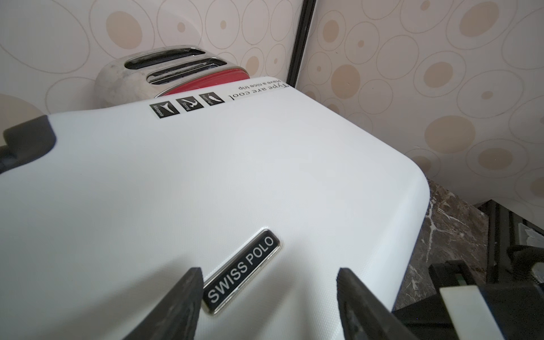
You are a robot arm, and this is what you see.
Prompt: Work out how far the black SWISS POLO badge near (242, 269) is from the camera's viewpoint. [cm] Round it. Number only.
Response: 12

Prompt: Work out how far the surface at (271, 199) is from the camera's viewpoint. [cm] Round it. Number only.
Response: 15

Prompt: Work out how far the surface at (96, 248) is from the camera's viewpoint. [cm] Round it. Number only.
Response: 11

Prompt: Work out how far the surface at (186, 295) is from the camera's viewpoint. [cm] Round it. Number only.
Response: 8

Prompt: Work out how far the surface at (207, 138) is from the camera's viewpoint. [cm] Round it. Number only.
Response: 18

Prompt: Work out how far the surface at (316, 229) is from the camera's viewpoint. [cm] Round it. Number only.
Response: 14

